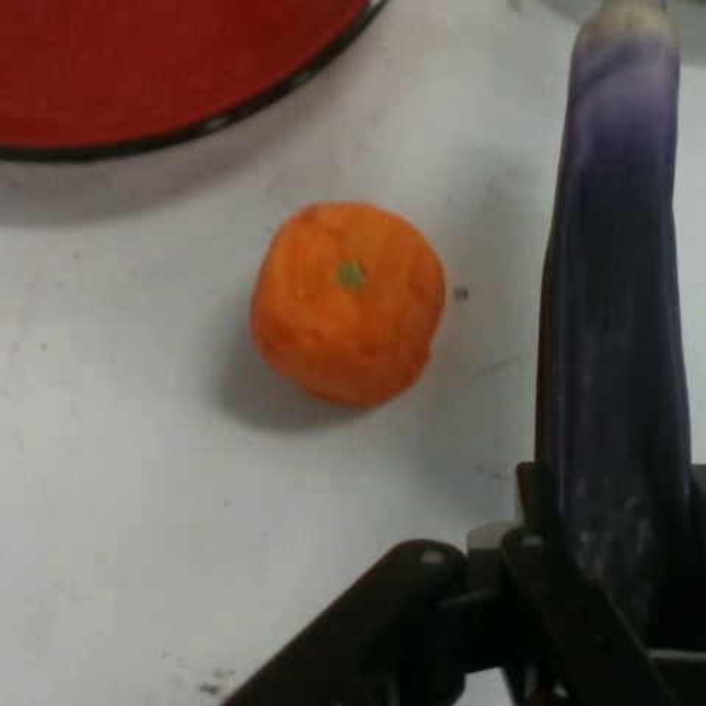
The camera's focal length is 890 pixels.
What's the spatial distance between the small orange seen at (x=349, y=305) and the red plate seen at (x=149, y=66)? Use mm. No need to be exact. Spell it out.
one hundred thirty-three millimetres

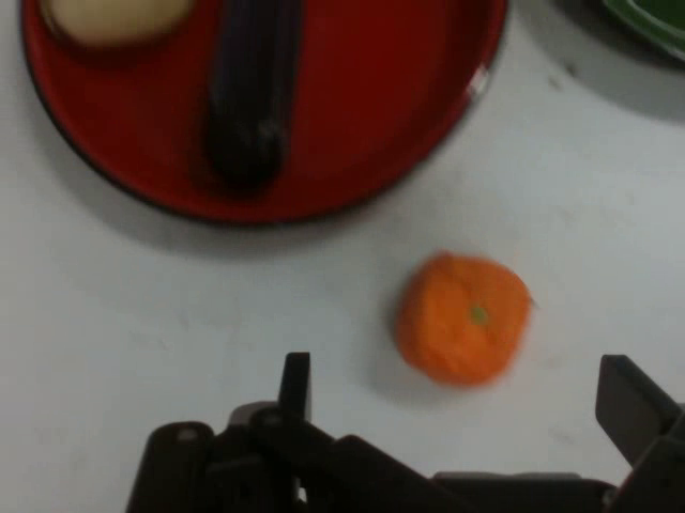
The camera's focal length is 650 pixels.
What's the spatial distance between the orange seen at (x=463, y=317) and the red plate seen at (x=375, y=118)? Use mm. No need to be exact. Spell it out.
one hundred twenty-one millimetres

